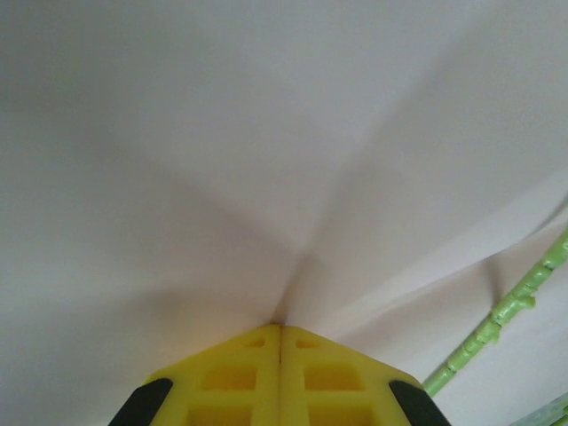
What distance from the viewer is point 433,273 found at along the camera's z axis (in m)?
0.10

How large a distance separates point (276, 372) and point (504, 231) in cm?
8.0

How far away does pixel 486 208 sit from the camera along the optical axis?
9.3cm

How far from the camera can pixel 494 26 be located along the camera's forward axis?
0.203 feet

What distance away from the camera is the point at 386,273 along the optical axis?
9.3 centimetres

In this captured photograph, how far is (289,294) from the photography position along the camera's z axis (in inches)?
3.27

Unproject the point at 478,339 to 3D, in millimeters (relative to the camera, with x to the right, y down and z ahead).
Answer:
(79, 48, 136)

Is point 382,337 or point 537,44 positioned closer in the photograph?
point 537,44

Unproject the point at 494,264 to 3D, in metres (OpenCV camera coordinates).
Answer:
(0.071, 0.016, 0.113)

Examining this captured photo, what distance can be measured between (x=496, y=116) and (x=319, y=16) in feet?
0.16

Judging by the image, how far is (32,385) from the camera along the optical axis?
7.0 cm

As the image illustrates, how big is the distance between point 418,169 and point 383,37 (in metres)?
0.03

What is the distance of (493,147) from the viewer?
8.0 cm

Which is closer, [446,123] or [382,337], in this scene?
[446,123]

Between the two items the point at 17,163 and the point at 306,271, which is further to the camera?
the point at 306,271

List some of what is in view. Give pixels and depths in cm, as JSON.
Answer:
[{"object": "paper", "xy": [223, 160], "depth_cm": 5.7}]

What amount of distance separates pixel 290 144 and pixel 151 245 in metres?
0.03

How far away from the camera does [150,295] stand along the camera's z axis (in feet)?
0.22
